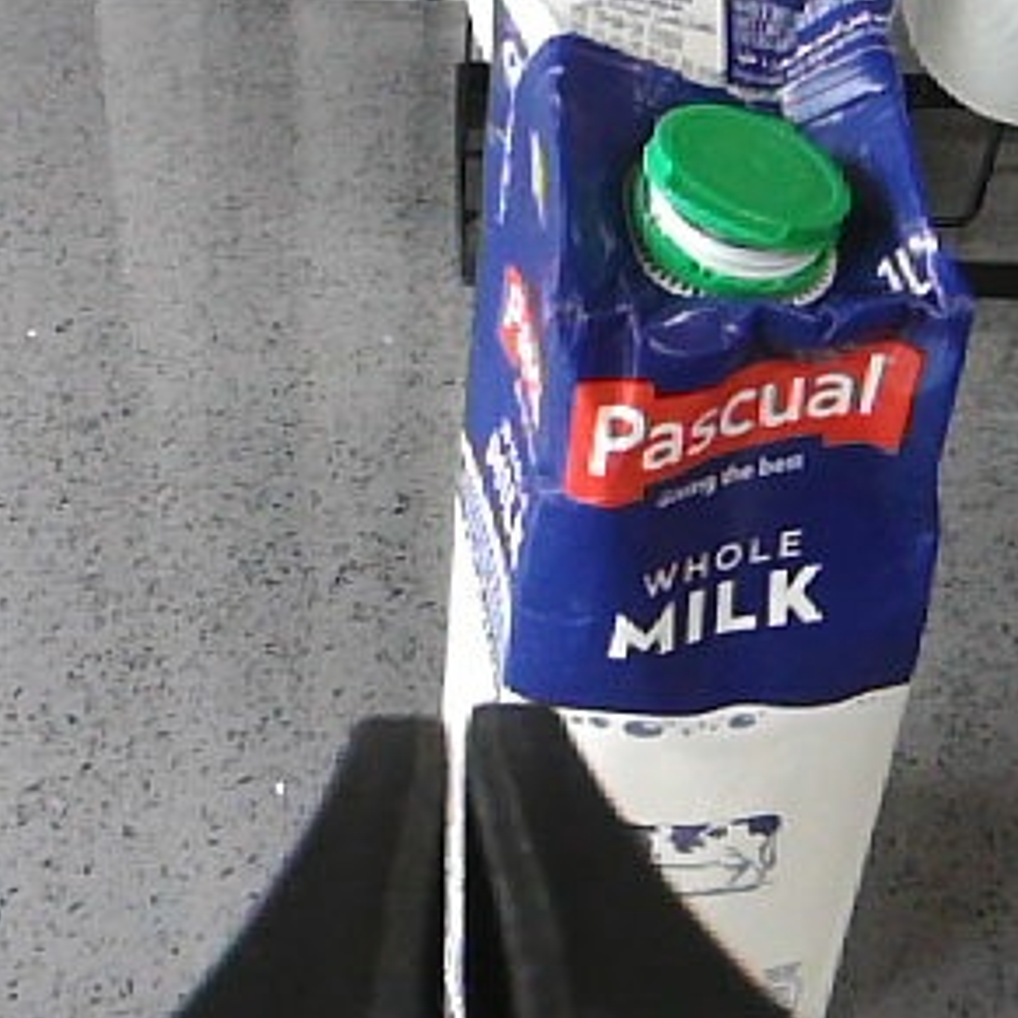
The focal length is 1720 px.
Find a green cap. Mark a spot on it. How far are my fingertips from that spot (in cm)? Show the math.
Where the fingertips would meet: pixel (486, 881), depth ~ 11.6 cm
Green cap: pixel (739, 201), depth ~ 23.6 cm
Ahead = object depth - fingertip depth = 23.6 - 11.6 = 12.0 cm
Right of the fingertips ~ 3.4 cm
Down from the fingertips ~ -5.9 cm
Distance = sqrt(ahead**2 + right**2 + down**2) = sqrt(12.0**2 + 3.4**2 + (-5.9)**2) = 13.8 cm
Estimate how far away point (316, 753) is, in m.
0.41
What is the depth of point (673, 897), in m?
0.09
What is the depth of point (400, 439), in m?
0.50
